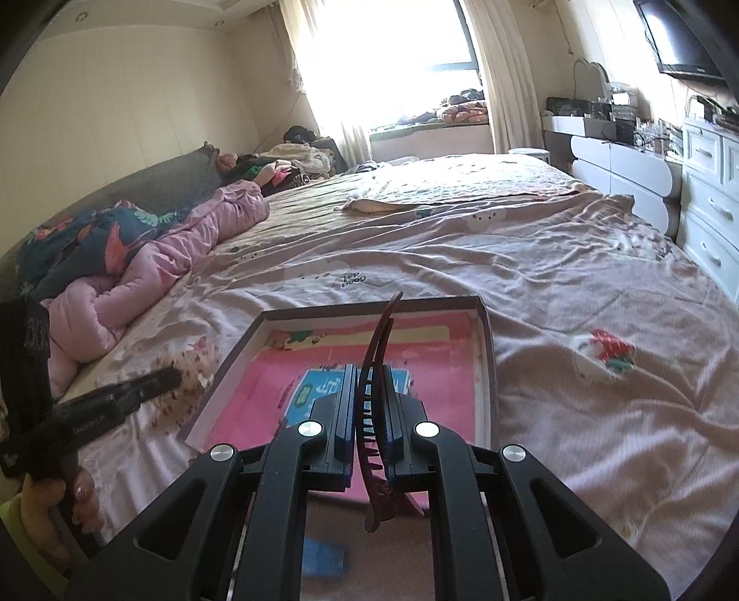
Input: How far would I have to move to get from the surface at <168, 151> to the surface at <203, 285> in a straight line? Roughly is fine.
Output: 1.8 metres
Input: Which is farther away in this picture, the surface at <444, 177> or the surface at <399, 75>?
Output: the surface at <399, 75>
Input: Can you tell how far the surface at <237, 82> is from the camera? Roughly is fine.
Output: 2.1 metres
